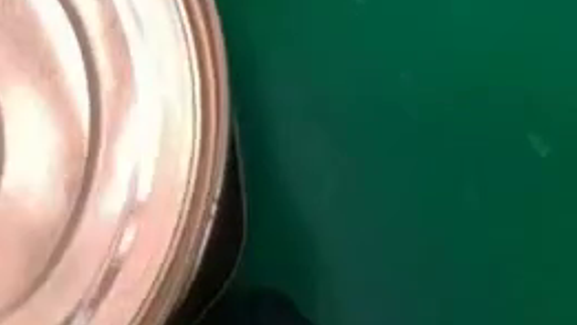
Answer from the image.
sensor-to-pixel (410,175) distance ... 4.6 in
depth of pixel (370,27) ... 5.0 in
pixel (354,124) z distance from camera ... 4.7 in
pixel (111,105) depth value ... 3.4 in
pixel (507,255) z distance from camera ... 4.3 in
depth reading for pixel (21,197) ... 3.4 in
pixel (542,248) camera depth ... 4.3 in
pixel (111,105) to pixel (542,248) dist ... 2.5 in
